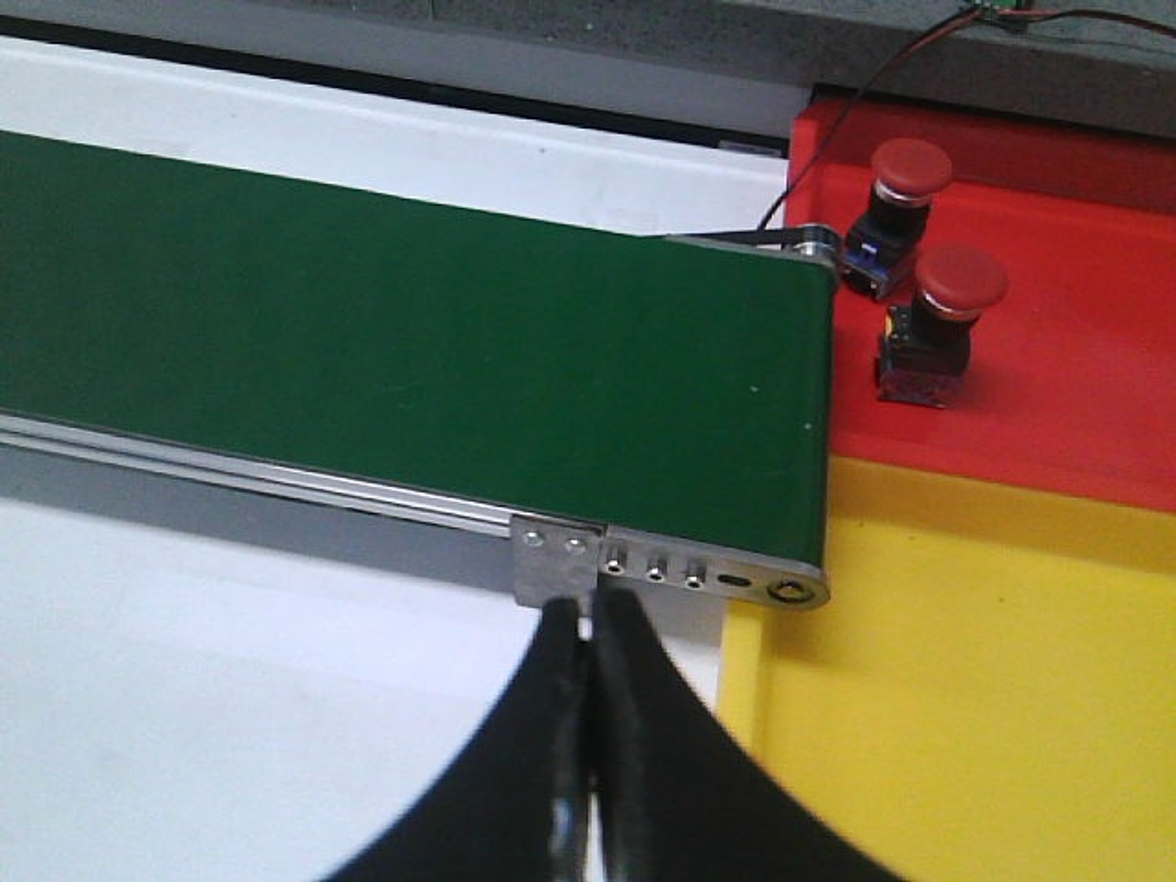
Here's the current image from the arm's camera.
Input: If you read the photo like a line of English text, does the yellow tray near [969, 712] come after or before the middle?
Output: After.
Input: Suppose the planner mirrors the frame horizontally. Which side, right or left, holds the red button near [912, 166]?
Output: Left.
